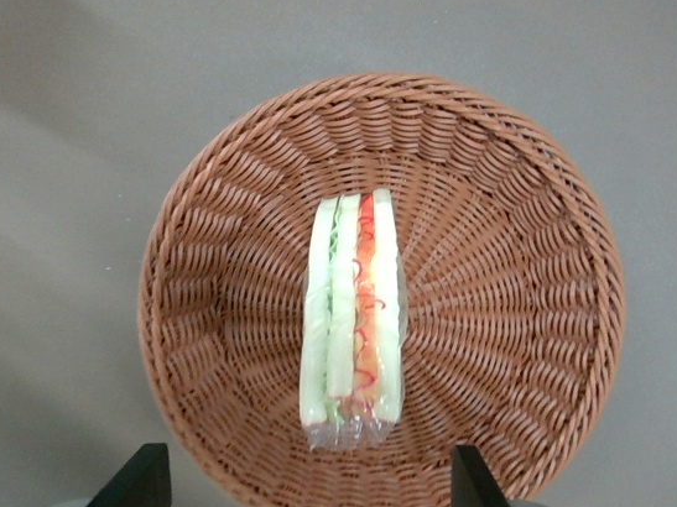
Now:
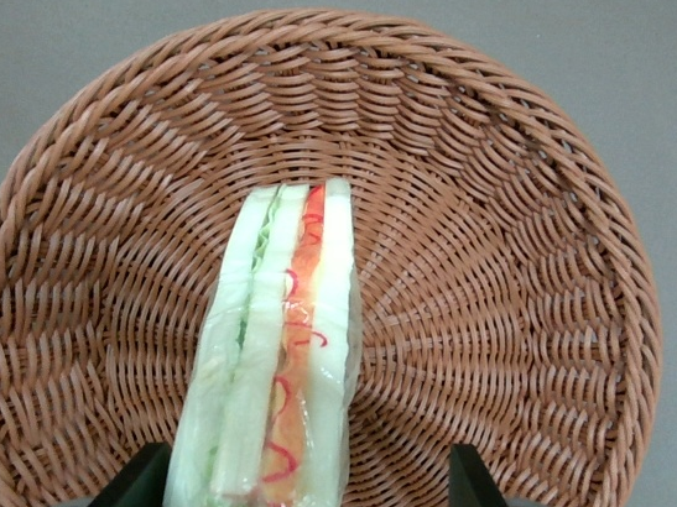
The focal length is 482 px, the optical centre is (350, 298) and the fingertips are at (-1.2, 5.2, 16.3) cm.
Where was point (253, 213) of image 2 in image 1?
[324, 219]
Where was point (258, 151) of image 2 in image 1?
[320, 171]
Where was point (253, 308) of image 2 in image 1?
[334, 287]
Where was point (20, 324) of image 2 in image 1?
[174, 309]
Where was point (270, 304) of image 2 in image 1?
[345, 284]
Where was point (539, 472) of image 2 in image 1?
[543, 389]
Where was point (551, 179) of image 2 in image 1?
[535, 177]
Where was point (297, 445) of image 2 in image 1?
[374, 368]
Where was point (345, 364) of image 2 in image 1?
[398, 318]
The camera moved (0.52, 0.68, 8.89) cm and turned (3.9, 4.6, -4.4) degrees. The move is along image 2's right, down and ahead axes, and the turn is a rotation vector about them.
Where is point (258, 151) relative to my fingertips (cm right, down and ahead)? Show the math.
Same point in image 1: (320, 171)
Lens distortion: small
With the camera's turn undone = (320, 171) rotated by (-3.9, -4.6, 4.4) degrees = (290, 201)
Parallax in y = 201 − 151 = 50 px
Pixels from centre = 201 − 298 = -97 px
Depth = (focal length × move down − pixels from centre × move ahead) / parallax = (482 × 0.68 − (-97) × 8.89) / 50 = (327.76 − (-862.33)) / 50 = 1190.09 / 50 = 23.8 cm
Right of the camera = (x − centre x) × depth / focal length = (258 − 350) × 23.8 / 482 = -4.5 cm
Down from the camera = (y − centre y) × depth / focal length = (151 − 298) × 23.8 / 482 = -7.3 cm
From the fingertips = (right, down, depth) − fingertips = (-4.5, -7.3, 23.8) − (-1.2, 5.2, 16.3) = (-3.3, -12.5, 7.5) cm
Would closing now pinch that exact spot? no
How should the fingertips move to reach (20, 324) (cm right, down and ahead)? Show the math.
Same point in image 1: (174, 309)
Lens distortion: small
With the camera's turn undone = (174, 309) rotated by (-3.9, -4.6, 4.4) degrees = (127, 327)
Parallax in x = 127 − 20 = 107 px
Pixels from centre = 127 − 350 = -223 px
Depth = (focal length × move right − pixels from centre × move ahead) / parallax = (482 × 0.52 − (-223) × 8.89) / 107 = (250.64 − (-1982.47)) / 107 = 2233.11 / 107 = 20.9 cm
Right of the camera ≈ -14.5 cm
Down from the camera ≈ 1.2 cm
From the fingertips = (right, down, depth) − fingertips = (-14.5, 1.2, 20.9) − (-1.2, 5.2, 16.3) = (-13.3, -4.0, 4.6) cm
Would closing now pinch that exact spot? no
